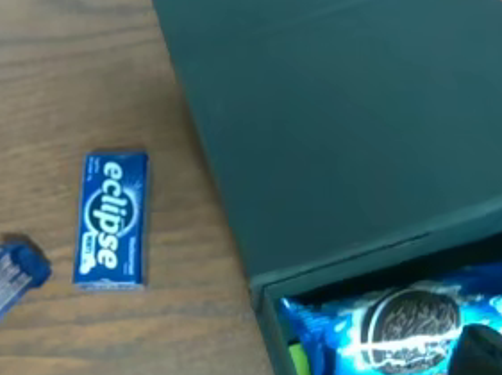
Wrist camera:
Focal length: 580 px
**How far should the jaws open to grab the blue wrapper located at <113, 190> (cm)? No need to be exact. Number only.**
4

**What is the longest dimension of the blue wrapper located at <113, 190> (cm)? No need to be exact. Number only.**
8

